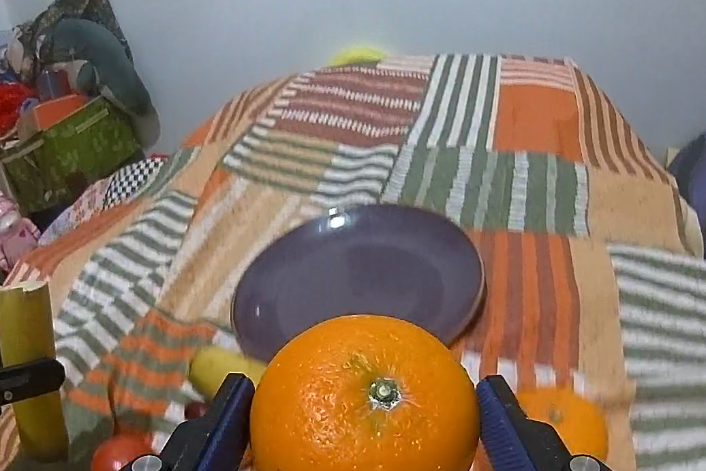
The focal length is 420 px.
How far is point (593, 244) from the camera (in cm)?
32.0
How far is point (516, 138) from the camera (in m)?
0.460
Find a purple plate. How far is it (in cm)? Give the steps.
Pixel: (307, 271)
Opposite edges: (235, 290), (483, 266)
Size in the image = √((483 − 235)² + (290 − 266)²) = 249 px
Actual size ≈ 19.5 cm
Distance from the camera = focal length × actual size / size in the image = 420 × 19.5 / 249 = 32.9 cm
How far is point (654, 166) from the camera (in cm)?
43.1
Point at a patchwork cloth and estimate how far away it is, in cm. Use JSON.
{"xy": [518, 210], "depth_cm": 40.6}
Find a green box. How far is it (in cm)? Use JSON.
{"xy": [71, 148], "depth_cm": 118.5}
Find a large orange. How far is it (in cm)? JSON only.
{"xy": [362, 424], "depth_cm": 9.1}
